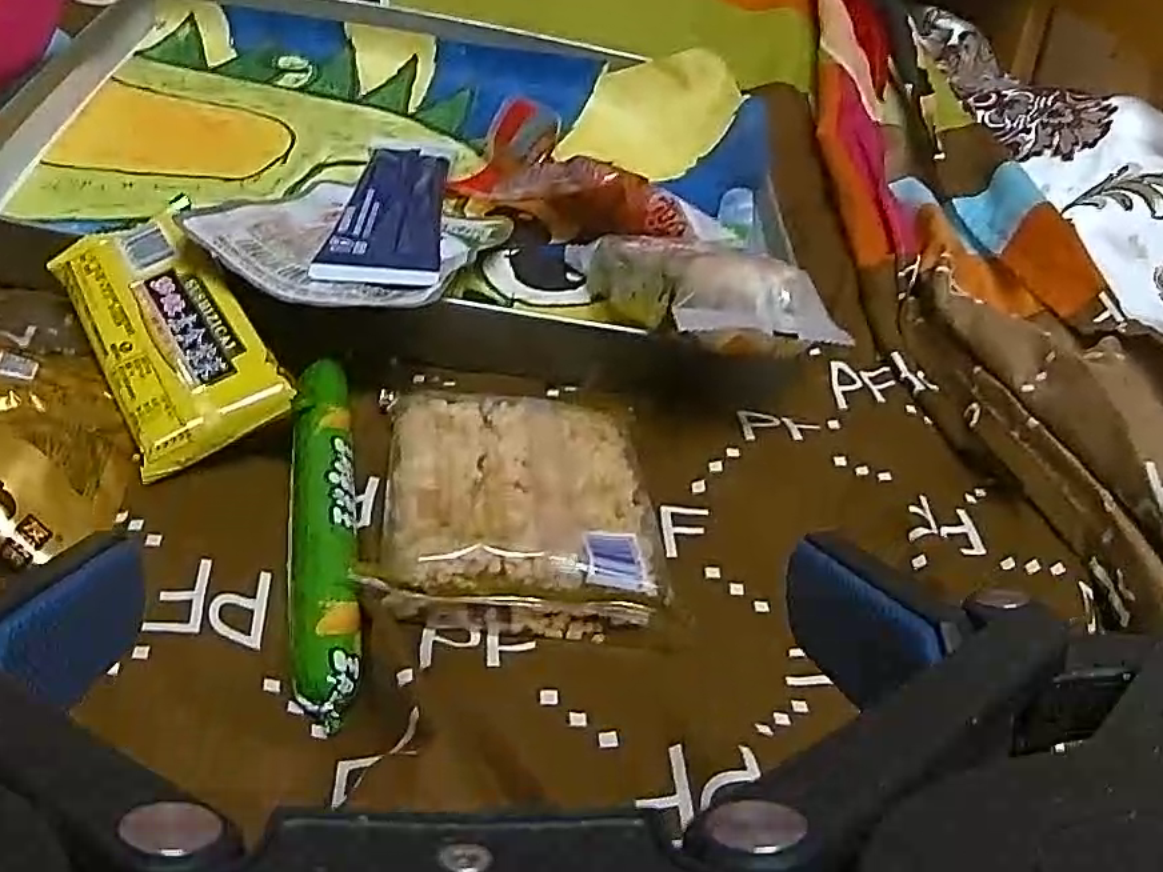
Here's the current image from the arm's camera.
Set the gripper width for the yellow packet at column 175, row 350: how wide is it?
I'd estimate 2.0 in.

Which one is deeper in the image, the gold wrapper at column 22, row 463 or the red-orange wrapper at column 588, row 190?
It's the red-orange wrapper.

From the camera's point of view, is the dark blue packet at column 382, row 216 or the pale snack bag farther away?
The dark blue packet is farther.

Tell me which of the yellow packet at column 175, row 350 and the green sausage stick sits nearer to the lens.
the green sausage stick

